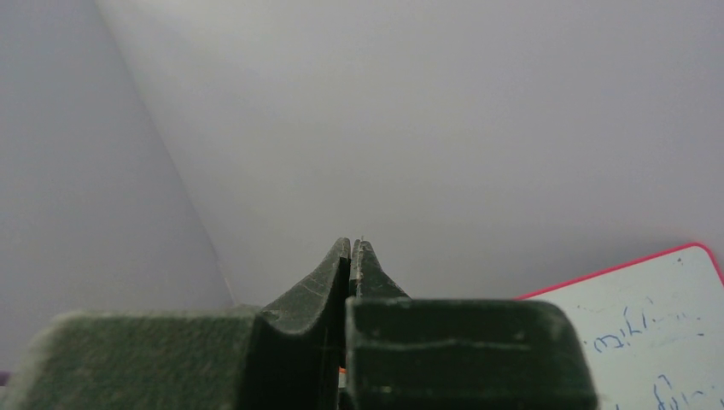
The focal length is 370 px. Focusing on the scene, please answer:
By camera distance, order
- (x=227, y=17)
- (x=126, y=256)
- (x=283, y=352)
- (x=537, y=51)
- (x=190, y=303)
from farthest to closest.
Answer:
(x=190, y=303), (x=126, y=256), (x=227, y=17), (x=537, y=51), (x=283, y=352)

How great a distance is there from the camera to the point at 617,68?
51.3cm

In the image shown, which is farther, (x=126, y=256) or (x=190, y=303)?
(x=190, y=303)

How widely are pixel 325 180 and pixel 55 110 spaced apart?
51.4 centimetres

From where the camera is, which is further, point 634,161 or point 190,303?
point 190,303

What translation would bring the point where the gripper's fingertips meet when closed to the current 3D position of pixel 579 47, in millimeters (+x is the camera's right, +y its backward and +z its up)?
(303, -369, 238)

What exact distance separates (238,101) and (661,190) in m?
0.772

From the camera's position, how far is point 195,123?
83.3cm

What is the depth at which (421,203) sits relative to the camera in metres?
0.726

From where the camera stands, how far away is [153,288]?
0.856m

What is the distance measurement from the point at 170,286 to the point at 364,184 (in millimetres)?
552

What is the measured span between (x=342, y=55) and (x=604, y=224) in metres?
0.530

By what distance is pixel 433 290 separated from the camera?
81.6 cm

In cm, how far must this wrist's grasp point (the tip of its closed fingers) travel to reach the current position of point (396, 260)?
67.6

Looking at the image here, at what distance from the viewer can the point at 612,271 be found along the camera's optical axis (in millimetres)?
569

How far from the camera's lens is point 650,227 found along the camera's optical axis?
0.594 m

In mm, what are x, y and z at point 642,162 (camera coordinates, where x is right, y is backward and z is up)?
(414, -555, 61)

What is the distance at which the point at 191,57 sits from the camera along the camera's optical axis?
755mm

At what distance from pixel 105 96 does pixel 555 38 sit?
2.772ft

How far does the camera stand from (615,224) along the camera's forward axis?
0.611 metres

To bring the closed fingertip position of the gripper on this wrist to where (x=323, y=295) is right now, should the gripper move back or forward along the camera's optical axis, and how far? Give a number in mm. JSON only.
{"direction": "back", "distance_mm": 62}

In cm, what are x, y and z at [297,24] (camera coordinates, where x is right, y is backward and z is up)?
(-12.5, -64.7, 31.4)

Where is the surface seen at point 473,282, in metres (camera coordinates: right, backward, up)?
(0.217, -0.768, -0.164)

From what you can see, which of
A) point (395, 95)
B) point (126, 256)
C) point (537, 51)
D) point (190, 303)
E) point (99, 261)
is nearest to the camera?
point (537, 51)

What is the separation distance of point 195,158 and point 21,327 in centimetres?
44.9

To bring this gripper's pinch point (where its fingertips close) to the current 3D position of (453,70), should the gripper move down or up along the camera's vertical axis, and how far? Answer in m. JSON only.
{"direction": "up", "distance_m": 0.231}

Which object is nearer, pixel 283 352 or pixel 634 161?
pixel 283 352
